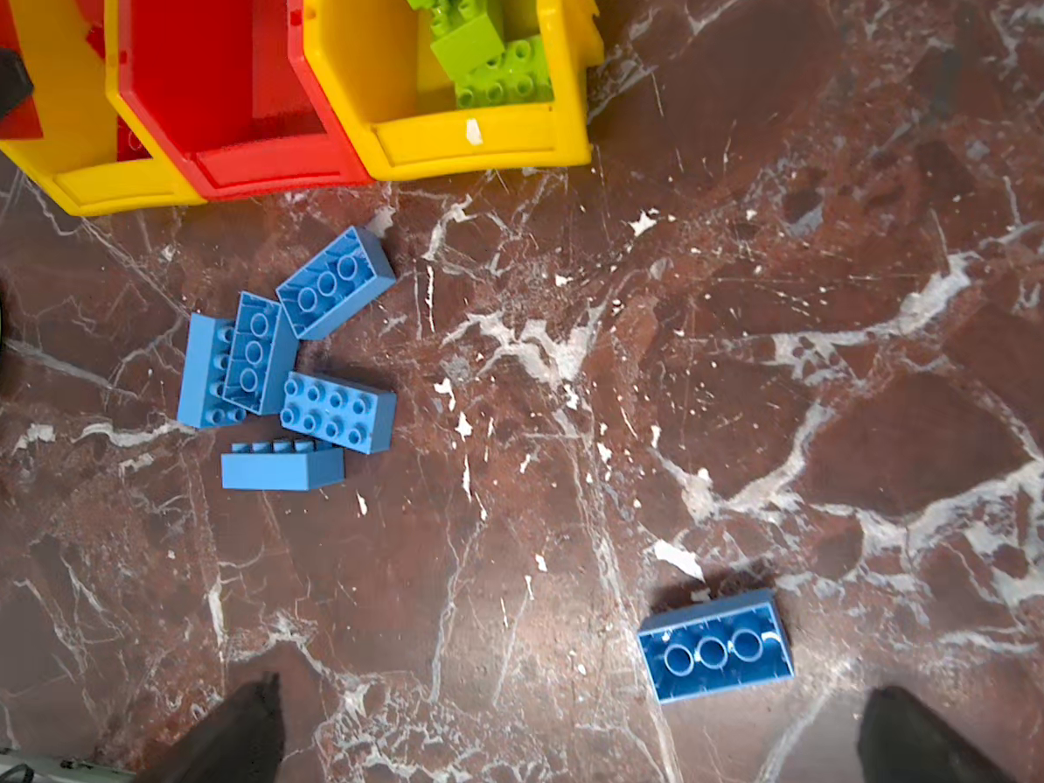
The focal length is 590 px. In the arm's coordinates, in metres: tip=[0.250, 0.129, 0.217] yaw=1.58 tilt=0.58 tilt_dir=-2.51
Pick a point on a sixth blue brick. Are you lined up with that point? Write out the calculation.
Sixth blue brick: pixel (717, 647)
Spot straight below the gripper: (707, 483)
Offset right in the picture: about 0.005 m
Offset up in the picture: about -0.069 m
Picture right, in the arm's axes = (cos(yaw), sin(yaw)) = (cos(1.58), sin(1.58)) = (-0.009, 1.000)
Picture up, in the arm's axes = (-sin(yaw), cos(yaw)) = (-1.000, -0.009)
Move = offset right * picture right + offset up * picture up = 0.005 * (-0.009, 1.000) + (-0.069) * (-1.000, -0.009) = (0.069, 0.006) m
Goal = tip + move = (0.250, 0.129) + (0.069, 0.006) = (0.319, 0.135) m
Distance to move = sqrt(0.069^2 + 0.006^2) = 0.069 m
Lined up (within 0.02 m)? 0.069 >= 0.02, so no
